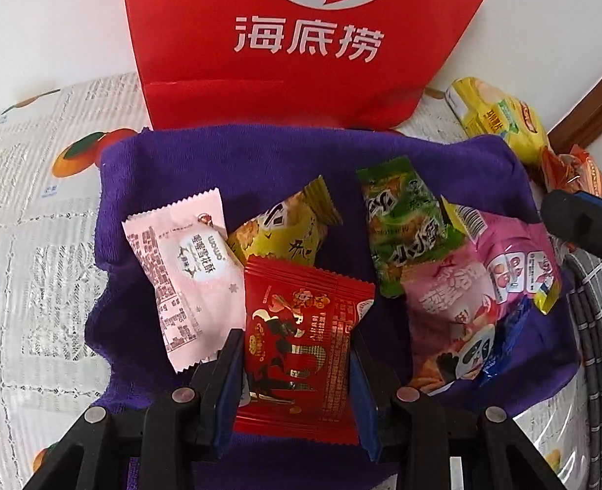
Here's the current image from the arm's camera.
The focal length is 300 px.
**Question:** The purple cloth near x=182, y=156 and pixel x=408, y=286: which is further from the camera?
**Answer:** The purple cloth near x=182, y=156.

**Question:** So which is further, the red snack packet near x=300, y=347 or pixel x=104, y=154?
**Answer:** Pixel x=104, y=154.

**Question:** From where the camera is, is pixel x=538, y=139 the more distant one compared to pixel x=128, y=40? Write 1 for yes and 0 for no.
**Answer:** 1

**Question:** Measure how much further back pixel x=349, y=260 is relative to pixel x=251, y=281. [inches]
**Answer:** ~2.9 inches.

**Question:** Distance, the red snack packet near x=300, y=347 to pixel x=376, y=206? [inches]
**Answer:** ~4.2 inches.

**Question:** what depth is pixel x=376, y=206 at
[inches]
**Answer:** ~6.9 inches.

